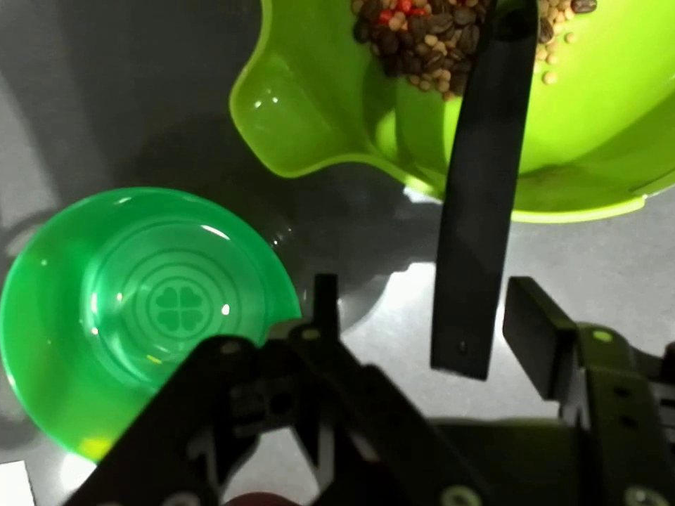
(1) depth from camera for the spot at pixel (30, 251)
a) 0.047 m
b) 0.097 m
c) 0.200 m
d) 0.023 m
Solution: c
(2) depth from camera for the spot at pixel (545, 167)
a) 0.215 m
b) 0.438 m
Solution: a
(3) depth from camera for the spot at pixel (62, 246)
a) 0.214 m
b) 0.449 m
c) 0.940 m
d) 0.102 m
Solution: a
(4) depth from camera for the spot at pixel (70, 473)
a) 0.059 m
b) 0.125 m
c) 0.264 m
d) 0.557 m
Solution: c
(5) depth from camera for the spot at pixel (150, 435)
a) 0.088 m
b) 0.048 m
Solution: a
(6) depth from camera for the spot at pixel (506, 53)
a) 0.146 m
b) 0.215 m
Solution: a
